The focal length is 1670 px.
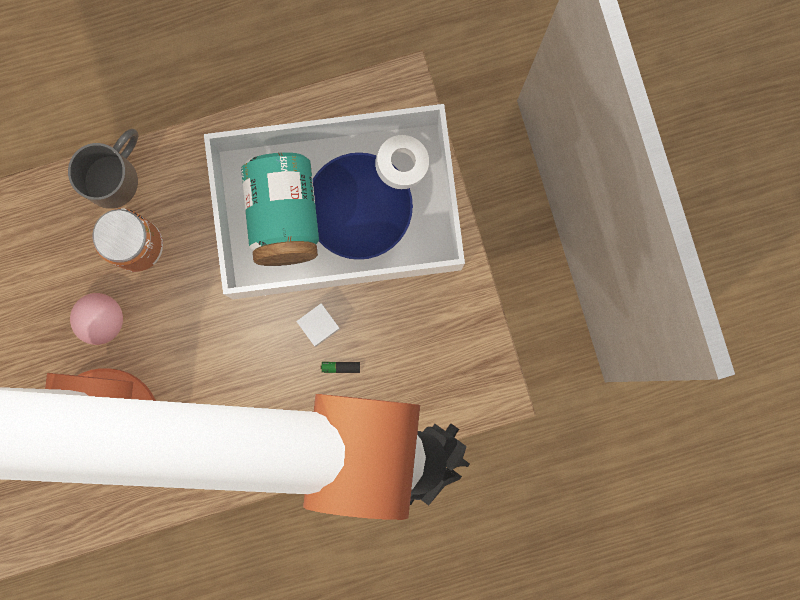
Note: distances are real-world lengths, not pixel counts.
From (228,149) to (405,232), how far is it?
25.9cm

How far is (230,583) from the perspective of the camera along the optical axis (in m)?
2.920

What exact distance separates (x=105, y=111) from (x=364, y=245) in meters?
0.971

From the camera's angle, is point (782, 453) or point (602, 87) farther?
point (782, 453)

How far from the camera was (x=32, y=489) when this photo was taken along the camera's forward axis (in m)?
2.161

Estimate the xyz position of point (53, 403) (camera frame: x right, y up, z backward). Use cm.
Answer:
(-31.6, -9.4, -152.1)

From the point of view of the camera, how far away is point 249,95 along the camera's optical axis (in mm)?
2965

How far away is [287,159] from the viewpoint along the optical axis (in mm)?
2064

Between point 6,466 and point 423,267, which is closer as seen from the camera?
point 6,466

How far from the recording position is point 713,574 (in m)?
2.922

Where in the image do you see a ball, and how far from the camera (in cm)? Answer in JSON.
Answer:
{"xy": [96, 318], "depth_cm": 210.7}

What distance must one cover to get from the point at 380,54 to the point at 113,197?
0.982 m

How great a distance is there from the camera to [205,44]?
9.744ft

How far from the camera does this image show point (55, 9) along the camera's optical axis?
9.754ft

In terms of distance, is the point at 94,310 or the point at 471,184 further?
the point at 471,184

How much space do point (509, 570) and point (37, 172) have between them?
3.883 feet

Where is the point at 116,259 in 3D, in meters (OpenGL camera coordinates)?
(-0.346, 0.049, -2.036)

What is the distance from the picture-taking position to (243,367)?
2.170m
